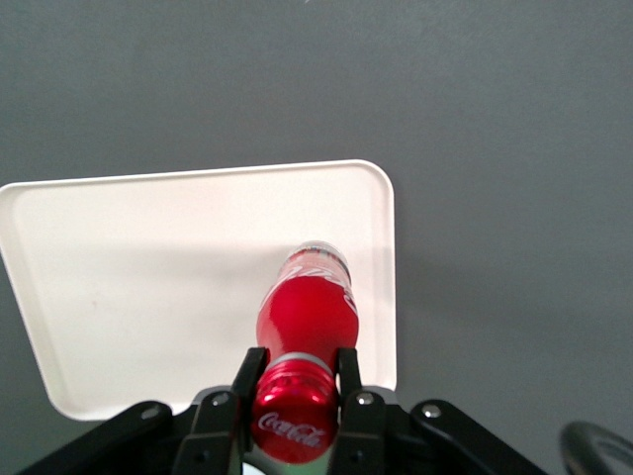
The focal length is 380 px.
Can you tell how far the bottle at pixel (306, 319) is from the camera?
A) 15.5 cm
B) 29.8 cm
A)
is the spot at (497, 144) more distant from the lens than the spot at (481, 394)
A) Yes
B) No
B)
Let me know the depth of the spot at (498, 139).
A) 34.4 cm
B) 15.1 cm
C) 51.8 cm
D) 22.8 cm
A)
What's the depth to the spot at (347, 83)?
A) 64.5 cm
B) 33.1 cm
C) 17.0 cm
B)
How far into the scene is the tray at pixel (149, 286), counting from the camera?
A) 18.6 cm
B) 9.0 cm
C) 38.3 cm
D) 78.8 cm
C)
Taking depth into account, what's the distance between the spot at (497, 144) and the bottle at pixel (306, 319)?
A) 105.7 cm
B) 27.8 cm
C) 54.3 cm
B)
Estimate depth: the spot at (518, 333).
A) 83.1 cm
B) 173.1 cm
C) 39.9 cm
C)
